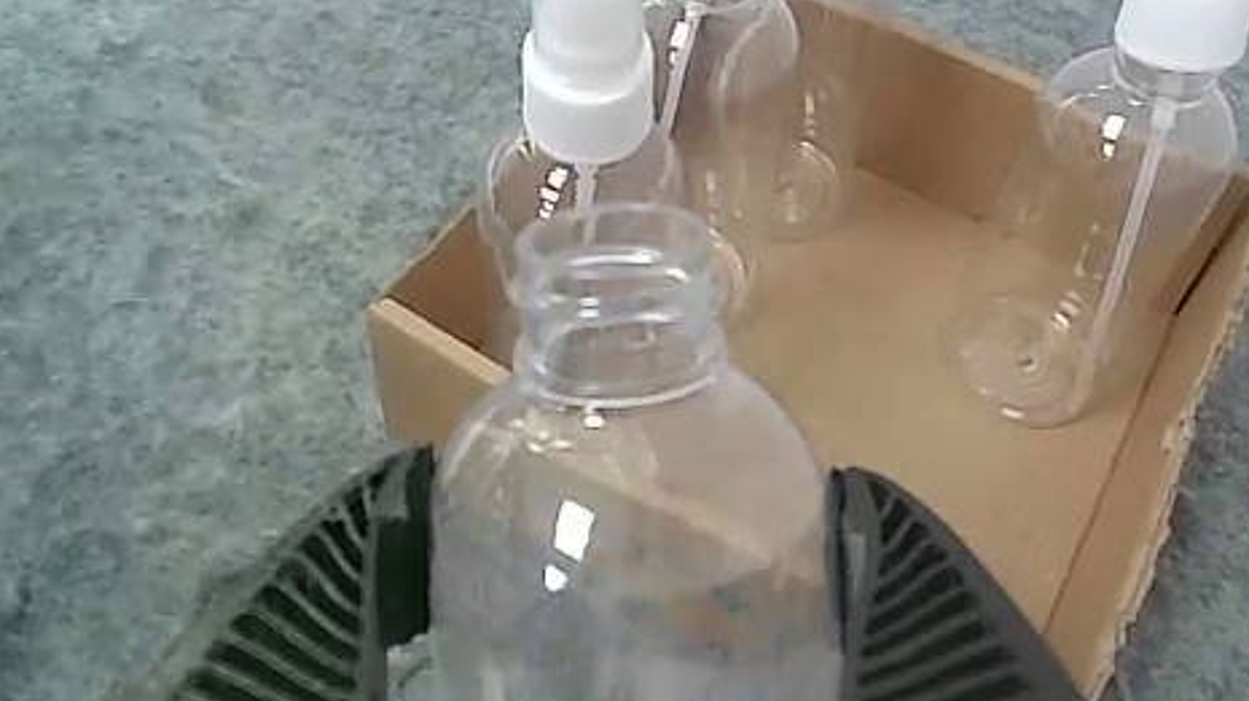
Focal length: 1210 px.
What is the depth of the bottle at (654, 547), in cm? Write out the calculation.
True span ≈ 4.1 cm
Endpoints: (433, 547), (825, 547)
Span in pixels = 825 - 433 = 392 px
Depth = focal length * true span / span in pixels = 1210 * 4.1 / 392 = 12.7 cm
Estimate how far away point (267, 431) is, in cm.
28.3
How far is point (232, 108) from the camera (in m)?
0.348
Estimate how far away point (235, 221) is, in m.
0.320
